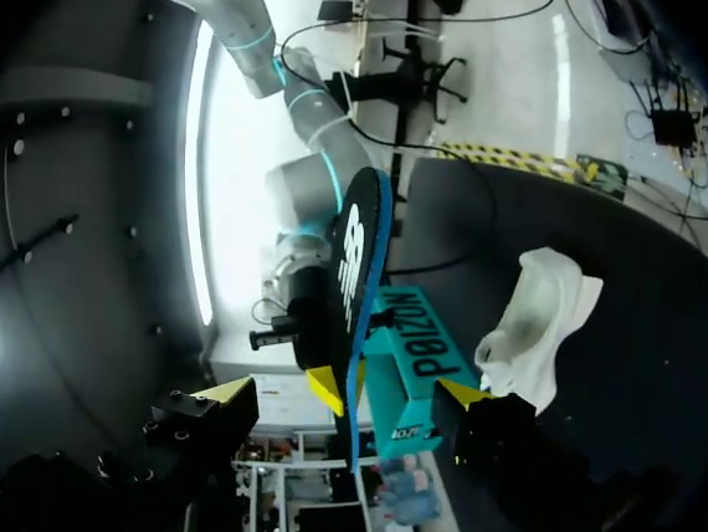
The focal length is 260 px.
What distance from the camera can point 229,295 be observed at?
3.556 metres

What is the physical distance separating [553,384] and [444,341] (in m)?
0.314

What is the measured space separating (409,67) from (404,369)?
6.888 feet

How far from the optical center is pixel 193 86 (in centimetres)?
187.5

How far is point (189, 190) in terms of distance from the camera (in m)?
2.377

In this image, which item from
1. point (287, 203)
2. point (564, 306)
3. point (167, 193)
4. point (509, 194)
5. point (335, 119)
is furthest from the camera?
point (167, 193)

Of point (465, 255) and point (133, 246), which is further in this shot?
point (133, 246)

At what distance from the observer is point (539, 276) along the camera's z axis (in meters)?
0.230

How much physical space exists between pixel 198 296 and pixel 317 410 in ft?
6.818

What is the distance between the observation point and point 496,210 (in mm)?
444

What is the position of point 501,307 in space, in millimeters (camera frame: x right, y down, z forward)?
(270, 72, 422)

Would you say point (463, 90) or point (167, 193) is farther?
point (167, 193)

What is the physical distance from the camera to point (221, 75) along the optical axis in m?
2.269

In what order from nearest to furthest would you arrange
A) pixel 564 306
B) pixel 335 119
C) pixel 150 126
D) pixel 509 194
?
1. pixel 564 306
2. pixel 335 119
3. pixel 509 194
4. pixel 150 126

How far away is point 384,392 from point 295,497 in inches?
111.55

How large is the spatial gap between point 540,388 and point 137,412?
376.6 centimetres

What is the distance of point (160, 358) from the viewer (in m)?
2.827

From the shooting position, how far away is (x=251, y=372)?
336.6 centimetres

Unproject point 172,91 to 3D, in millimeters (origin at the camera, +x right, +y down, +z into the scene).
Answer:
(-2061, -2088, 1977)

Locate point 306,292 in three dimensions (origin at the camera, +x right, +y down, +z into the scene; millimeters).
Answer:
(-52, 29, 282)

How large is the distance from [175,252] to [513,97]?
151.33 inches

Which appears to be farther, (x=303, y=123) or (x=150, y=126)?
(x=150, y=126)

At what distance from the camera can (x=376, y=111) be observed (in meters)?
2.710
